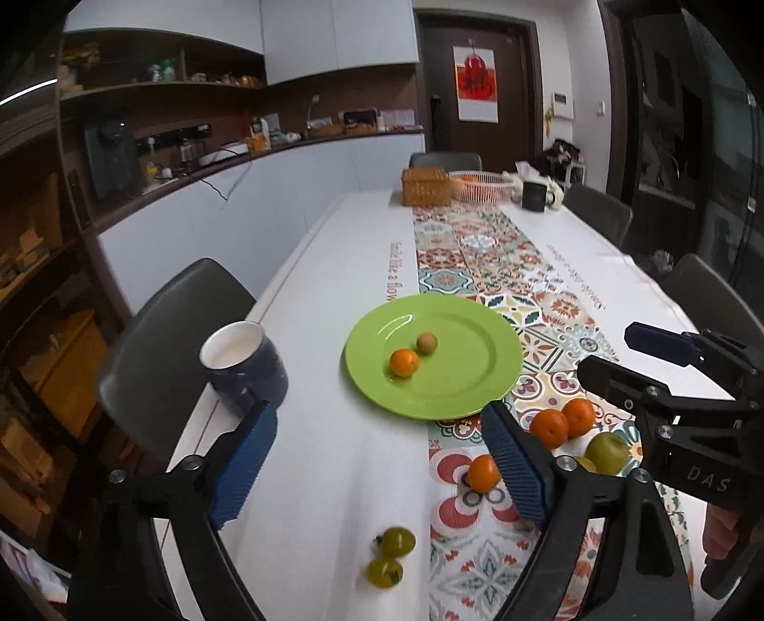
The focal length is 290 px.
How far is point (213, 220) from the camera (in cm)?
100.0
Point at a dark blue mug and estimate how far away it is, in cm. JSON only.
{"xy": [253, 367], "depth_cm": 27.7}
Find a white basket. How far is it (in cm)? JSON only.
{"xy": [471, 186], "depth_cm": 88.3}
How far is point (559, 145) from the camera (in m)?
1.604
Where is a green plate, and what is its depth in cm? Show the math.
Pixel: (473, 367)
Opposite edges: (346, 344), (520, 369)
Size in the image = √((520 − 346)² + (369 − 344)²) = 176 px
Physical size ≈ 21.5 cm
Distance from the camera = focal length × physical size ÷ size in the image = 290 × 21.5 ÷ 176 = 35.4 cm
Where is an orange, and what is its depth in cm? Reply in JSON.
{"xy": [550, 423], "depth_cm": 23.2}
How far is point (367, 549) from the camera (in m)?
0.195
